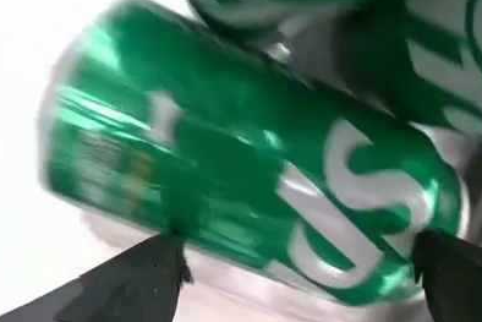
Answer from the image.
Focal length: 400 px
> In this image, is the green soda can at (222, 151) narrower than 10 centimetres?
Yes
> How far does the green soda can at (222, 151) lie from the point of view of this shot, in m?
0.091 metres
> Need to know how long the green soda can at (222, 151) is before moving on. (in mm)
93 millimetres
